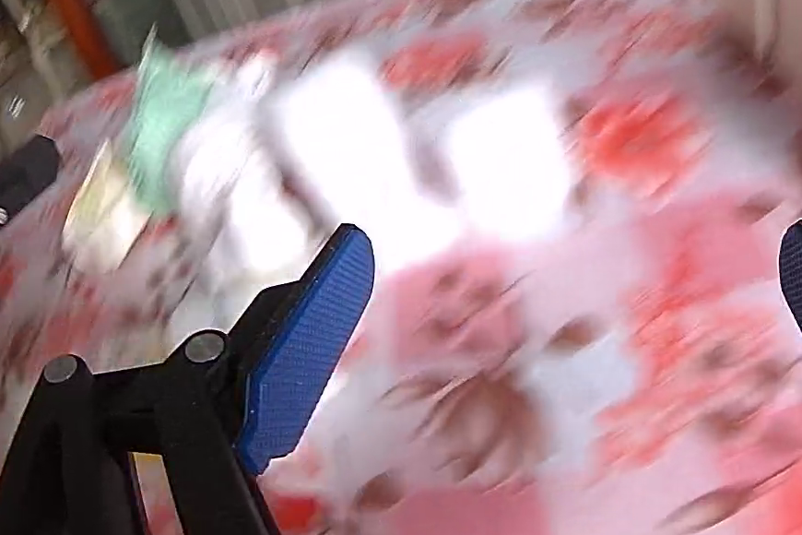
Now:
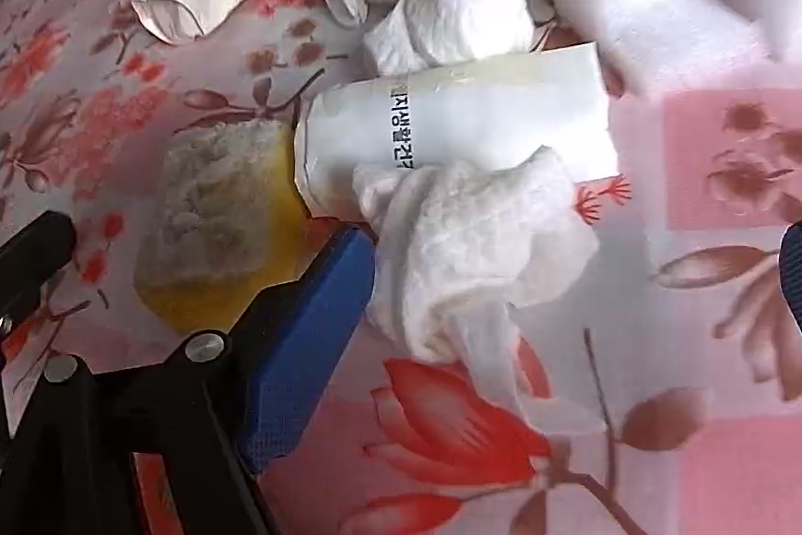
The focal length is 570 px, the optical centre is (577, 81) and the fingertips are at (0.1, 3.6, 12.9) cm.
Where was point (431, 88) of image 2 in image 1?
[234, 296]
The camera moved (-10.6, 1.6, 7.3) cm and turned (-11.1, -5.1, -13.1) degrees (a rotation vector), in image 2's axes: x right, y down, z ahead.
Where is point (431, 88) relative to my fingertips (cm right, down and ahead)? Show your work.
In image 1: (234, 296)
Lens distortion: too large to triangulate
Depth by eye ≈ 16.4 cm
Right of the camera = (x − centre x) × depth ÷ focal length = (431 − 577) × 16.4 ÷ 570 = -4.2 cm
Down from the camera = (y − centre y) × depth ÷ focal length = (88 − 81) × 16.4 ÷ 570 = 0.2 cm
Offset = (right, down, depth) − fingertips = (-4.2, 0.2, 16.4) − (0.1, 3.6, 12.9) = (-4.3, -3.4, 3.5) cm
Between the fingers? no
